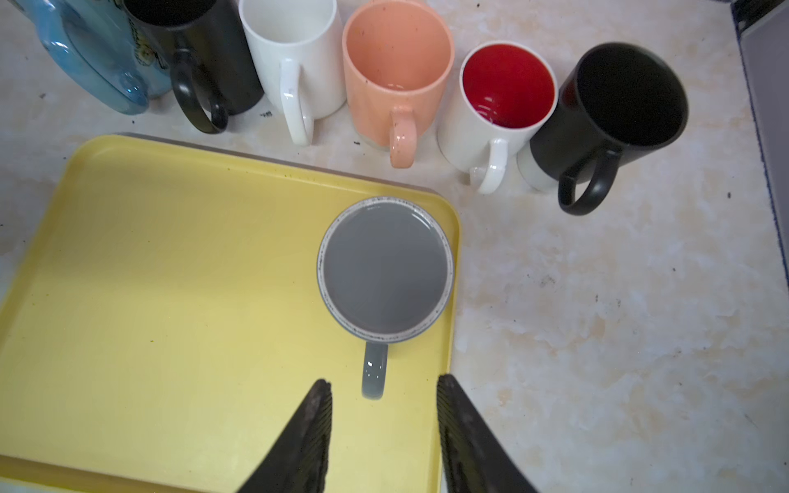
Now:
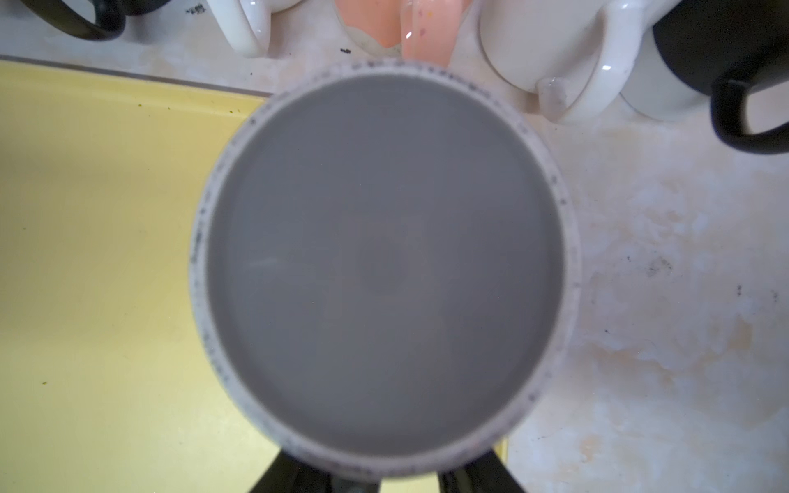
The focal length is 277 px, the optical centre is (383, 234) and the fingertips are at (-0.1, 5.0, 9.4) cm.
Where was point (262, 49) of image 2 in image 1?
[309, 142]
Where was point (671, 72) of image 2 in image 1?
[540, 168]
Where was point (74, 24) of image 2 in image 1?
[208, 127]
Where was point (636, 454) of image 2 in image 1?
[534, 402]
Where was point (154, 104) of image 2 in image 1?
[238, 169]
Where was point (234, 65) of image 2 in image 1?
[288, 148]
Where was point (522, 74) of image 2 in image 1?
[461, 163]
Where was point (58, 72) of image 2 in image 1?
[180, 147]
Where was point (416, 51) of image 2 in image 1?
[396, 158]
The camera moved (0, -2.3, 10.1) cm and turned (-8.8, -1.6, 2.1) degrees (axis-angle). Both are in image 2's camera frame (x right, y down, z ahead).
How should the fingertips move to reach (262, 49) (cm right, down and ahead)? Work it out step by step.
Same point in image 1: (309, 142)
Lens distortion: small
With the camera's turn undone = (309, 142) rotated by (8.8, 1.6, -2.1) degrees = (308, 96)
Shift in y = 96 - 49 = 47 px
Pixels from centre = 96 - 234 = -138 px
Depth = (focal length × move down - pixels from centre × move ahead) / shift = (277 × (-2.3) - (-138) × 10.1) / 47 = (-637.1 - (-1393.8)) / 47 = 756.7 / 47 = 16.1 cm
Right of the camera ≈ -7.0 cm
Down from the camera ≈ -10.1 cm
Offset = (right, down, depth) - fingertips = (-7.0, -10.1, 16.1) - (-0.1, 5.0, 9.4) = (-6.9, -15.1, 6.7) cm
Between the fingers? no
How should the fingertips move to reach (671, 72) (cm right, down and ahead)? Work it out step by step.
Same point in image 1: (540, 168)
Lens distortion: small
With the camera's turn undone = (540, 168) rotated by (8.8, 1.6, -2.1) degrees = (556, 113)
Shift in x = 556 - 671 = -115 px
Pixels from centre = 556 - 383 = 173 px
Depth = (focal length × move right - pixels from centre × move ahead) / shift = (277 × 0 - 173 × 10.1) / (-115) = (0 - 1747.3) / (-115) = -1747.3 / (-115) = 15.2 cm
Right of the camera ≈ 15.9 cm
Down from the camera ≈ -8.3 cm
Offset = (right, down, depth) - fingertips = (15.9, -8.3, 15.2) - (-0.1, 5.0, 9.4) = (16.0, -13.3, 5.8) cm
Between the fingers? no
